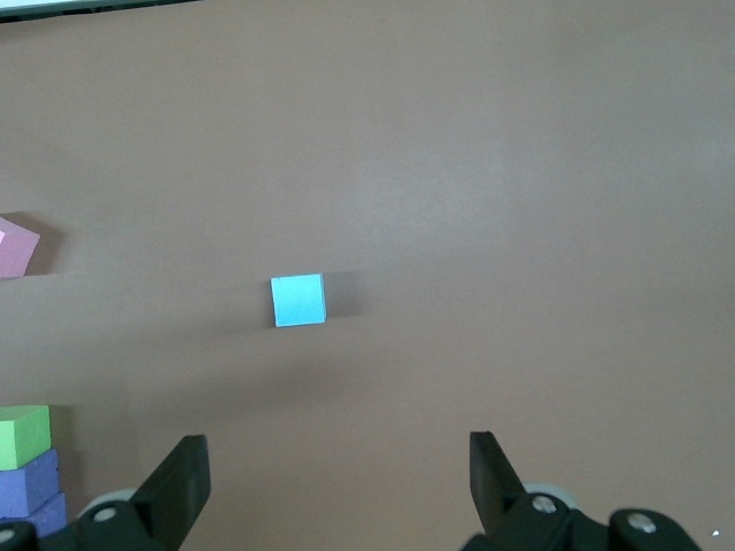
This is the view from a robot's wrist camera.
[request] After a quarter turn counterclockwise, is the green block @ (24, 424) below or above the cyan block @ (300, 304)?
[reply] below
[request] Pushing the green block @ (24, 424) over toward the cyan block @ (300, 304): right or left, camera view?
[reply] right
[request] Would shoving the light pink block @ (18, 241) rightward bring it closer to the middle of the picture?
[reply] yes
